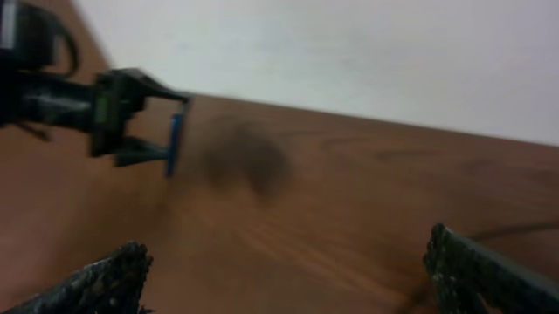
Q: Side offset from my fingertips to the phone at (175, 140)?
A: 110 millimetres to the left
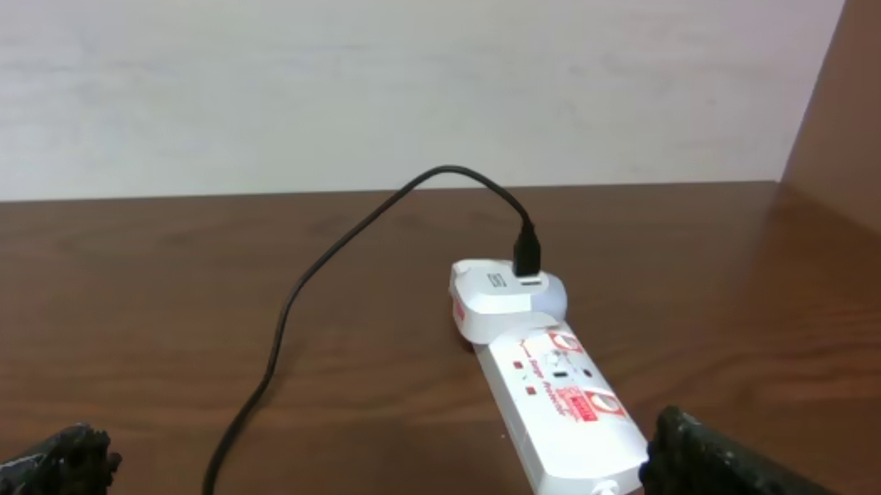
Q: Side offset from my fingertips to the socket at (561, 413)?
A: 107 millimetres to the right
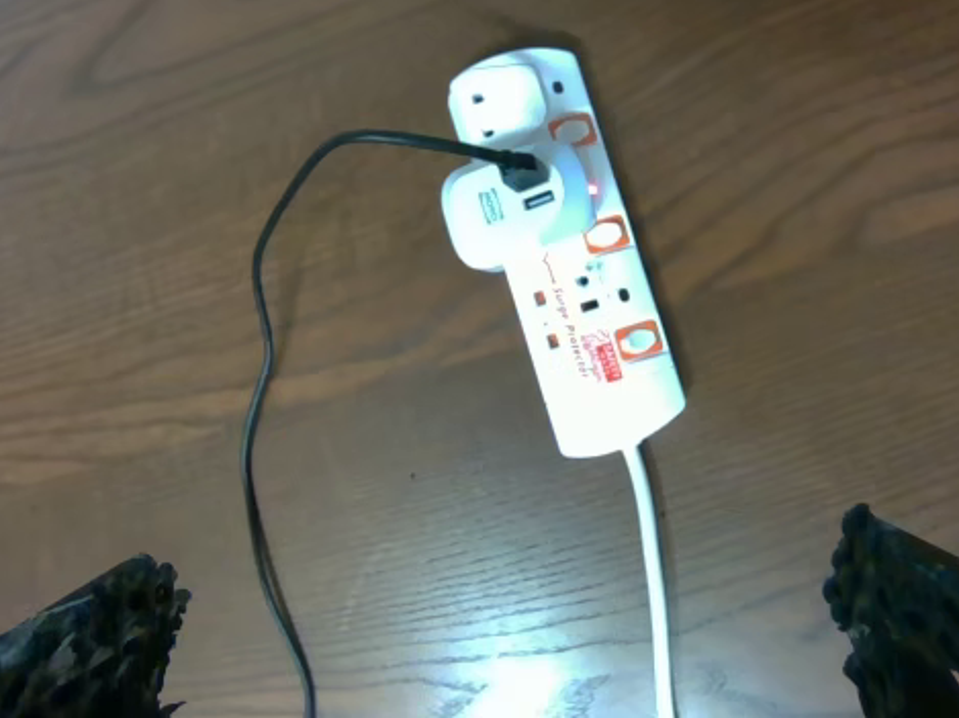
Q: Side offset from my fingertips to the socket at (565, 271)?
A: 42 millimetres to the right
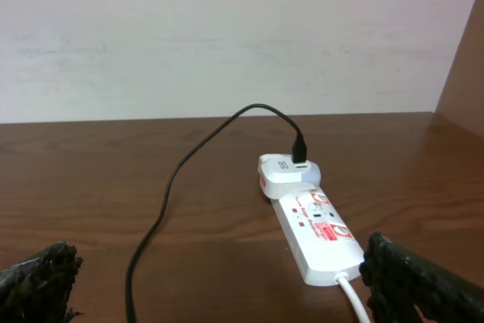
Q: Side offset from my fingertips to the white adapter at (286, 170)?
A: 86 millimetres to the right
